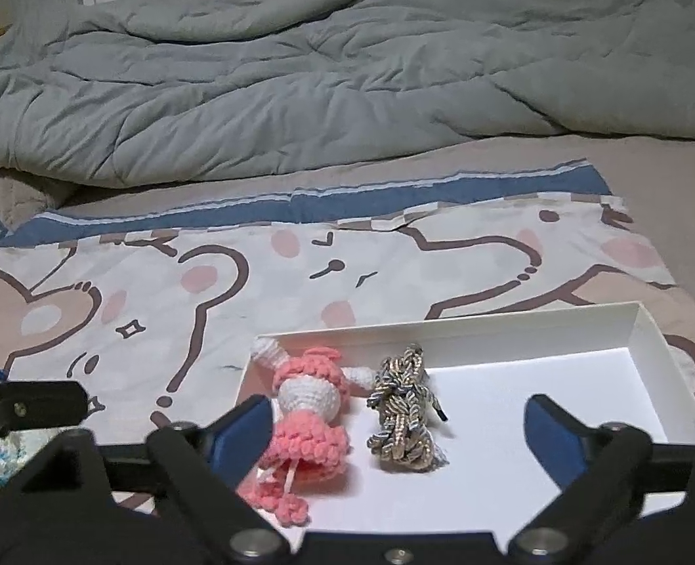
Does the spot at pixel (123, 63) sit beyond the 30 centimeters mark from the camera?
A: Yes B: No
A
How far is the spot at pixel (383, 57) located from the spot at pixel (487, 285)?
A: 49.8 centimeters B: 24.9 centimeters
A
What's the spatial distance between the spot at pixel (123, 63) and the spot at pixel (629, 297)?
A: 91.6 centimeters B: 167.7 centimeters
A
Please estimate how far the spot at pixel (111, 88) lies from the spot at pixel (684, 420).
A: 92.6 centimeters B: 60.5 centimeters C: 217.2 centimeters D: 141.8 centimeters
A
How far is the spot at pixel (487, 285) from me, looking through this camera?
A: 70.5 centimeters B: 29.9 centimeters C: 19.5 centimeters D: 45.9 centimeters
D
